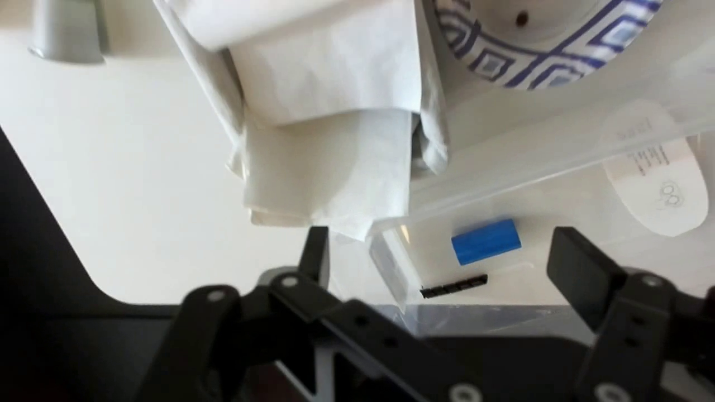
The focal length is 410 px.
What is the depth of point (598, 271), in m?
0.127
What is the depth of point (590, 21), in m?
0.295
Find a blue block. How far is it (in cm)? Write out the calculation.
Pixel: (487, 242)
Opposite edges: (455, 251), (517, 232)
Apparent size = sqrt((517 - 455)^2 + (251 - 232)^2) = 65 px
True size ≈ 6.3 cm
Depth = focal length * true size / apparent size = 410 * 6.3 / 65 = 39.7 cm
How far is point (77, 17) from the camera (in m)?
0.326
